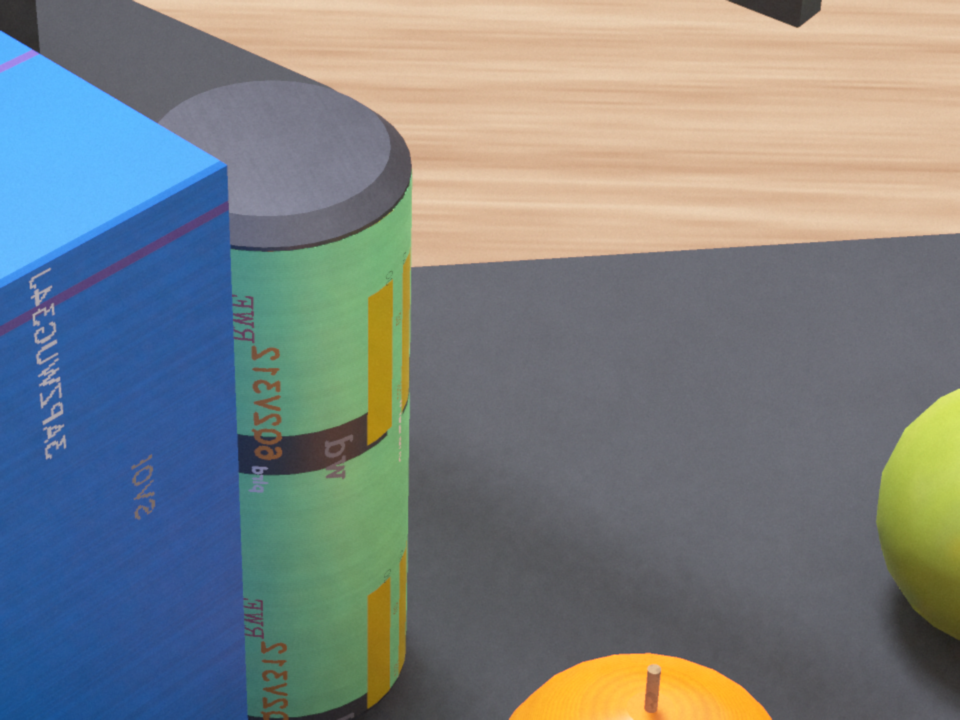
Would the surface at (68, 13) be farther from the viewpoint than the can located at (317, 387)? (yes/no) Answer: yes
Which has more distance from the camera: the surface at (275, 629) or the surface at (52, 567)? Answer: the surface at (275, 629)
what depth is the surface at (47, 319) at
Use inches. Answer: about 16.3 inches
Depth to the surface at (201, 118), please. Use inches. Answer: about 20.7 inches
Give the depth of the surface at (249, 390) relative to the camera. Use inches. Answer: about 20.5 inches
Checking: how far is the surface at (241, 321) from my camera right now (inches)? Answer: about 20.1 inches
